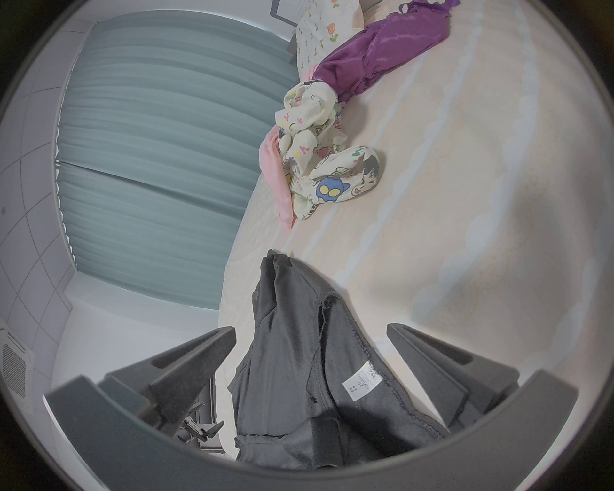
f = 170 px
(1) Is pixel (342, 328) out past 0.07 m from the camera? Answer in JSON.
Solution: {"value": true}
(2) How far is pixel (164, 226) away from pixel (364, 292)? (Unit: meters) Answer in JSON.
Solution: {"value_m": 1.977}
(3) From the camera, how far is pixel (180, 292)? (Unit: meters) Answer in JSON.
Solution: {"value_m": 1.946}
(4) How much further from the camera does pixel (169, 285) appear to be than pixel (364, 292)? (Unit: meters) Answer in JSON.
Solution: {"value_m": 1.677}
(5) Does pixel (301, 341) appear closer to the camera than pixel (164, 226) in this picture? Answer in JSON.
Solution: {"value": true}
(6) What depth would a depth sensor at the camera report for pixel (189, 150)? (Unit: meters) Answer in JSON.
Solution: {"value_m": 1.084}
